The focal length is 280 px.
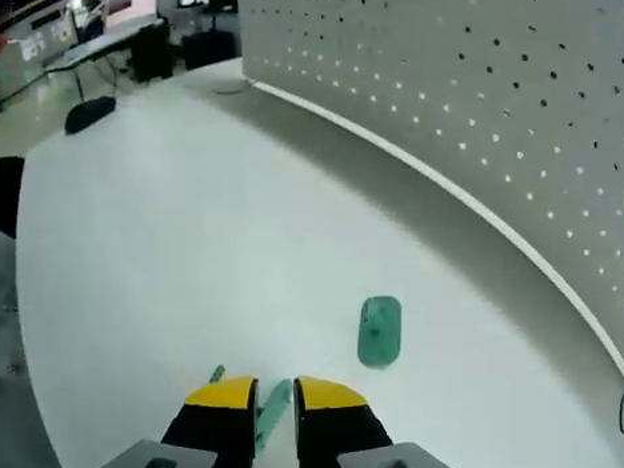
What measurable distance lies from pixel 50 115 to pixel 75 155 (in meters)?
3.952

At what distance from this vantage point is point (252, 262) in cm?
18.5

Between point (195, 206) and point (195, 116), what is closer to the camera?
point (195, 206)

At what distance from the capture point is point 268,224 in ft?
0.682

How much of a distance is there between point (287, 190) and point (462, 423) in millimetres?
217

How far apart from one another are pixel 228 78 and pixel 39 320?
451mm

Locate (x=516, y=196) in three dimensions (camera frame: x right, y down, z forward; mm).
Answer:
(182, -34, 200)

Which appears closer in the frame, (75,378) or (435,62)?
(75,378)

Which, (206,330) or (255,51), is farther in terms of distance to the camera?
(255,51)

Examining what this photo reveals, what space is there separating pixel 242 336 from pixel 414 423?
4.41 inches

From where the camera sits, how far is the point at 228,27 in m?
1.898

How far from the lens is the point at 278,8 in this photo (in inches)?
10.48

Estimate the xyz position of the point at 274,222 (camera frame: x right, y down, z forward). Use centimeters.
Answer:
(-2.8, -0.9, 21.0)

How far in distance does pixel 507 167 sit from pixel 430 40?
0.405 ft

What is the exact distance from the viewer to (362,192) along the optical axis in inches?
9.44

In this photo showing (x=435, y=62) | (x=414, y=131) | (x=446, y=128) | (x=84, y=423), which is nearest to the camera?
(x=84, y=423)

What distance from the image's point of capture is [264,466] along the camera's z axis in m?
0.104

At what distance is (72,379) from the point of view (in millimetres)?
111

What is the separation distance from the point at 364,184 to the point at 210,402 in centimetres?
21.5

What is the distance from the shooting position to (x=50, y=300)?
5.54 inches

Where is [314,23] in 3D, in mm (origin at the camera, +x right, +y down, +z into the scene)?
(11, -235, 251)

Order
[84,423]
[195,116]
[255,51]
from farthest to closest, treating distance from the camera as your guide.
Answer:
[255,51] → [195,116] → [84,423]

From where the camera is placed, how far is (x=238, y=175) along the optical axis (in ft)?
0.798
